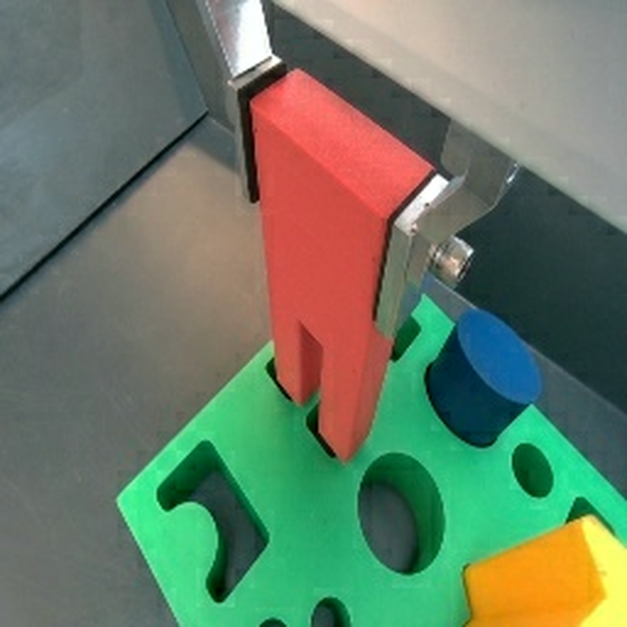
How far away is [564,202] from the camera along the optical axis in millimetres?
284

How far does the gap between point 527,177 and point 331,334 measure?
8.82 inches

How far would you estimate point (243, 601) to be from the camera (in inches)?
7.94

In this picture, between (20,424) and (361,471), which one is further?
(20,424)

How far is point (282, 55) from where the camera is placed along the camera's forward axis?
365 millimetres

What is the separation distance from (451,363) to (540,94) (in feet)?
0.60

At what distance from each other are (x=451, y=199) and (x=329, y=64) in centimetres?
28.6

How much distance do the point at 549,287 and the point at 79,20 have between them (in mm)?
463

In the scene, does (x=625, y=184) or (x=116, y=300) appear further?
(x=116, y=300)

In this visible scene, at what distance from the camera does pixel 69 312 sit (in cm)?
32.2

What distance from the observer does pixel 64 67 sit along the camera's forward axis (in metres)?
0.35

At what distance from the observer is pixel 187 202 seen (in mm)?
385

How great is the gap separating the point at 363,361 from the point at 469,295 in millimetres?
242

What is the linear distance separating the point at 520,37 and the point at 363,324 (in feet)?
0.29

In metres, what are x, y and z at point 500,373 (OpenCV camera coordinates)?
(0.110, 0.025, 0.215)

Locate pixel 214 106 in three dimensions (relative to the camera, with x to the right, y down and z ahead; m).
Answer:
(-0.105, -0.177, 0.434)

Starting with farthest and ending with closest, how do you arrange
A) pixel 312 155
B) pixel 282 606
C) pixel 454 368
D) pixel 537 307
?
1. pixel 537 307
2. pixel 454 368
3. pixel 282 606
4. pixel 312 155

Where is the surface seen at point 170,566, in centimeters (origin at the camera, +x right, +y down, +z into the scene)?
(-7.4, 10.3, 20.6)

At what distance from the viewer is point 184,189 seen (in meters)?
0.39

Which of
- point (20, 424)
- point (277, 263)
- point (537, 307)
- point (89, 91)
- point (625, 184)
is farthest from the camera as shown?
point (89, 91)

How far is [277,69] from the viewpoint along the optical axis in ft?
0.45

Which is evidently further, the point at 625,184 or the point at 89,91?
the point at 89,91

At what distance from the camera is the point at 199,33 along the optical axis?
15.96 inches
